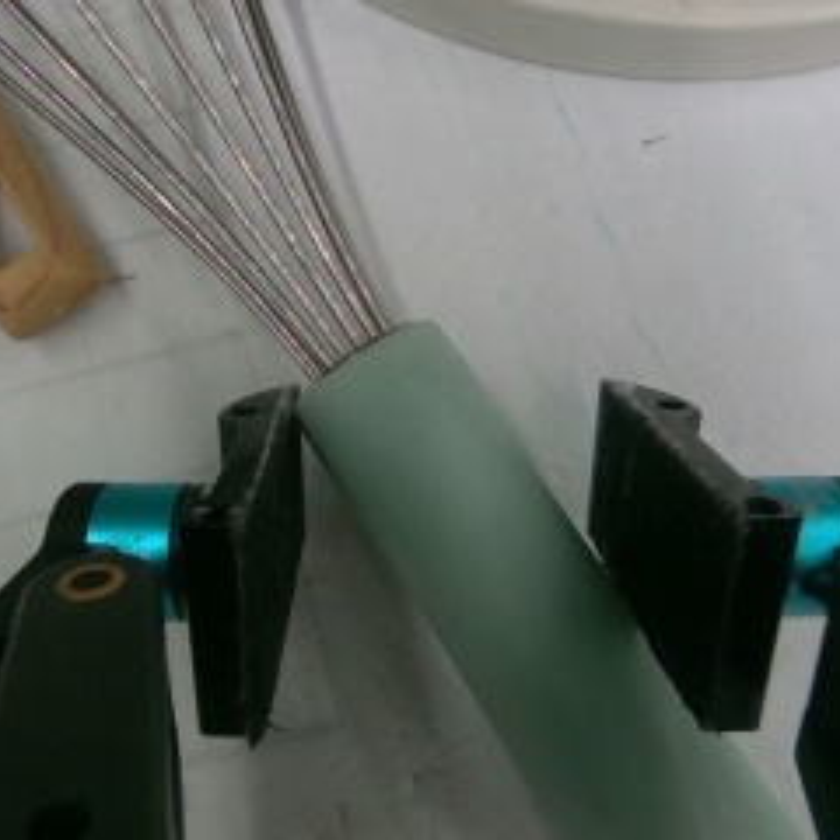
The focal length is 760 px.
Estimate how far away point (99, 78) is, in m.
0.13
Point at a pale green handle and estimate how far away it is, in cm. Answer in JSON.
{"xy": [631, 775], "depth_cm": 7.5}
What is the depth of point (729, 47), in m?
0.12
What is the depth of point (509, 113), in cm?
12.5
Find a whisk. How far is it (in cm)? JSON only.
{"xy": [488, 551], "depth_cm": 9.0}
